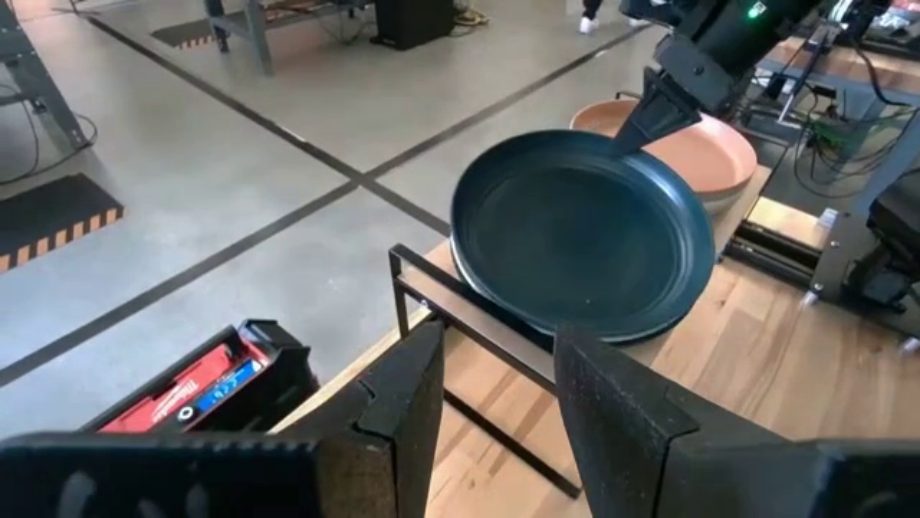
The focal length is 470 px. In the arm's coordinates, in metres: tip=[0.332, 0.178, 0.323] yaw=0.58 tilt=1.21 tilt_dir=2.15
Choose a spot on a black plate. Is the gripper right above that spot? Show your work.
Black plate: at (582, 236)
Spot straight below the gripper: below the image
Gap right in the image ~ 0.089 m
Gap up in the image ~ 0.237 m
Image right, in the arm's axes = (cos(yaw), sin(yaw)) = (cos(0.58), sin(0.58)) = (0.836, 0.548)
Image up, in the arm's axes = (-sin(yaw), cos(yaw)) = (-0.548, 0.836)
Move = gap right * image right + gap up * image up = 0.089 * (0.836, 0.548) + 0.237 * (-0.548, 0.836) = (-0.055, 0.247) m
Target = tip + move = (0.332, 0.178) + (-0.055, 0.247) = (0.277, 0.425) m
Distance to move = sqrt((-0.055)**2 + 0.247**2) = 0.253 m
Lined up (within 0.02 m)? 0.253 >= 0.02, so no
